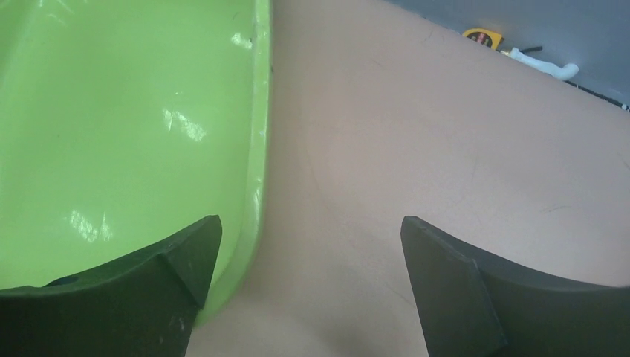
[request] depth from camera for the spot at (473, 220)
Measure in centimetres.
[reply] 20.1 centimetres
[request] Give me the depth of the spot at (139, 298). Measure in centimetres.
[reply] 7.9 centimetres
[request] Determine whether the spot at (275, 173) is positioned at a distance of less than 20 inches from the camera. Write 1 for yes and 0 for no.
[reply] 1
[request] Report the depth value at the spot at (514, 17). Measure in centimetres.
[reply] 45.4 centimetres
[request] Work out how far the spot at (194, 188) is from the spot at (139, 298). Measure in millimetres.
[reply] 134 millimetres
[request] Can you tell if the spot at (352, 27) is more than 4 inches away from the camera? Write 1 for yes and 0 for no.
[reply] 1
